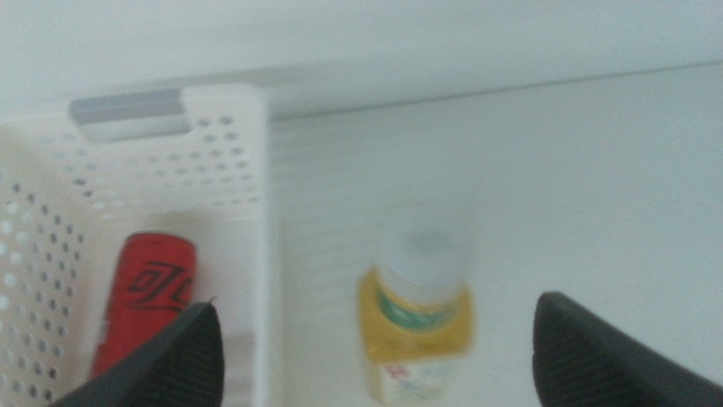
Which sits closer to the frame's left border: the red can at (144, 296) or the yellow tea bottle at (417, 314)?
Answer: the red can
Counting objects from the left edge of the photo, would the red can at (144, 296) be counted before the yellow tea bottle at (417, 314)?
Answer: yes
